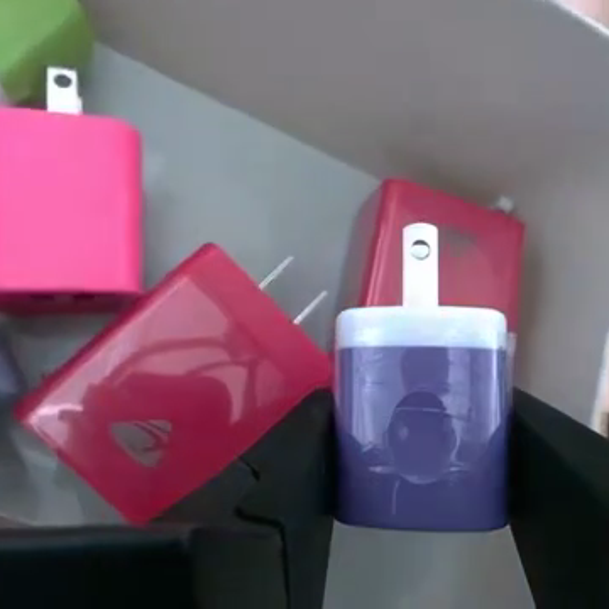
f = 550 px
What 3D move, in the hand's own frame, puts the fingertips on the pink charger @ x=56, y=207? 72 mm to the left / 37 mm up / 14 mm forward
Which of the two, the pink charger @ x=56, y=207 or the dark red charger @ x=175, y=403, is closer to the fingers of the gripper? dark red charger
